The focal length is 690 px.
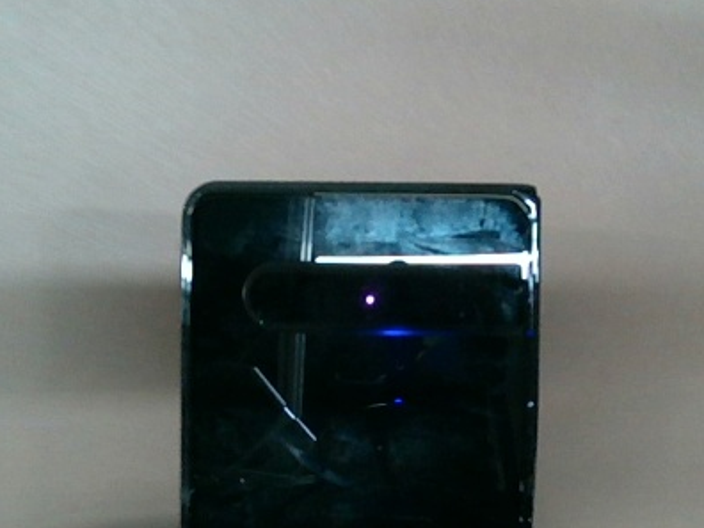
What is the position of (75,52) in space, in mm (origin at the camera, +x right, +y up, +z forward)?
(-63, 48, 164)

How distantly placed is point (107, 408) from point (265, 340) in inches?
2.64

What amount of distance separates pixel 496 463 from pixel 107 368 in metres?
0.100

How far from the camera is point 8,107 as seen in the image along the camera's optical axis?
0.532ft

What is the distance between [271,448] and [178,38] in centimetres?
10.0

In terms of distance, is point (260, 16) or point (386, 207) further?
point (260, 16)

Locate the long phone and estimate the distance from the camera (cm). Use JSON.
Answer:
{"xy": [360, 443], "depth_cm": 12.9}

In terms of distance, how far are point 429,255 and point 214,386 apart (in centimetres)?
4.7

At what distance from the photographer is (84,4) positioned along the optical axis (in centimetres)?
16.4

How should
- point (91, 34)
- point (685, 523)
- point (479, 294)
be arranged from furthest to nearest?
1. point (685, 523)
2. point (91, 34)
3. point (479, 294)

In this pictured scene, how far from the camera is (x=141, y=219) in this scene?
0.563 feet

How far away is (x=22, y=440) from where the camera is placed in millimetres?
171

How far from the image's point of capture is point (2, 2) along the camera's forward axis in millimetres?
160

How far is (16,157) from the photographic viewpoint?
0.164 meters

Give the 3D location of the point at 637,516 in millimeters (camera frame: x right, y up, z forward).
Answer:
(96, -85, 220)

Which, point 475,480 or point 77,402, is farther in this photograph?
point 77,402

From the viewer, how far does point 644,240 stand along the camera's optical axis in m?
0.207

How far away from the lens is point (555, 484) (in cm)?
20.9
